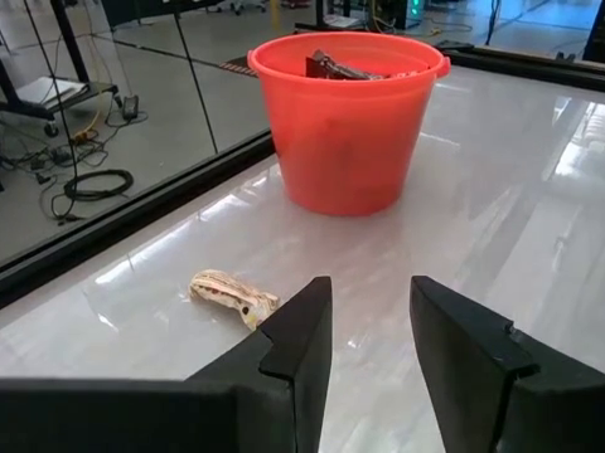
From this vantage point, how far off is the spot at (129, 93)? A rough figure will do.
approximately 120 inches
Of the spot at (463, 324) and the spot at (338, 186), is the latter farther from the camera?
yes
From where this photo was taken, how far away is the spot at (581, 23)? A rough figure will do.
approximately 139 inches
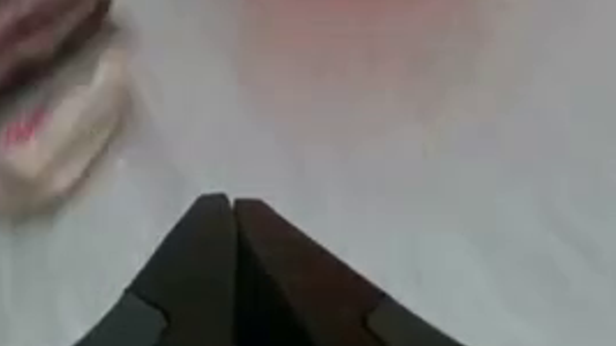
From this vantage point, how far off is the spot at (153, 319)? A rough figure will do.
approximately 3 inches
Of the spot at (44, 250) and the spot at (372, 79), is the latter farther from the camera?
yes
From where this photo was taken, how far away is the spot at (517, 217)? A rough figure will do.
approximately 9 inches
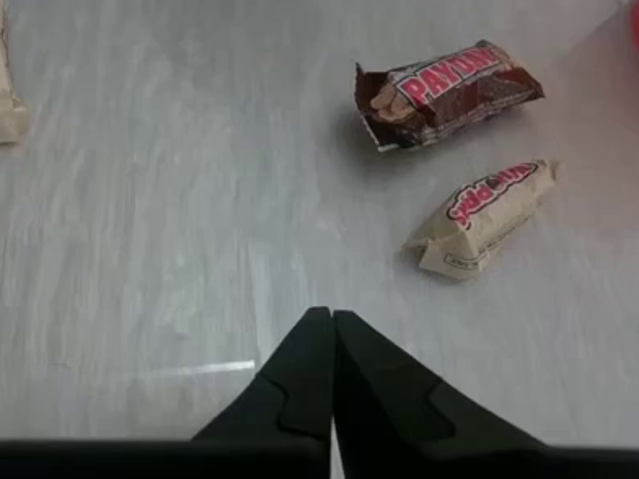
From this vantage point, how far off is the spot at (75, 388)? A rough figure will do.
approximately 6 inches
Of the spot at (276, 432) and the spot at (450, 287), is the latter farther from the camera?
yes
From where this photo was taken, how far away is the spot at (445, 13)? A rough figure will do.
approximately 11 inches
